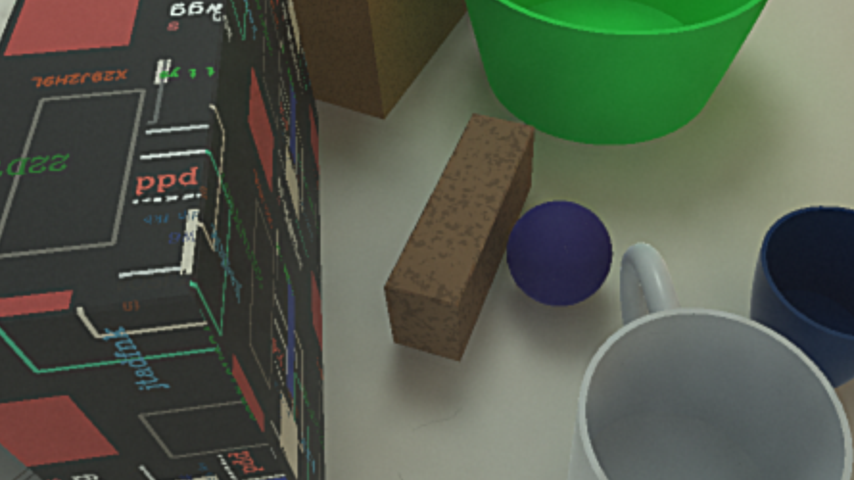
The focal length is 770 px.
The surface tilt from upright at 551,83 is 12 degrees.
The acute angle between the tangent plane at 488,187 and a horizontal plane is 0 degrees.
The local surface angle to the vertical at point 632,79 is 11 degrees.
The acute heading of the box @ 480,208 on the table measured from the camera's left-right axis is 69 degrees.
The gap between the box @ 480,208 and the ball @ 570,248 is 0.4 centimeters.
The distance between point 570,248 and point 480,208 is 3.7 centimeters.
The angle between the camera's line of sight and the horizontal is 50 degrees.
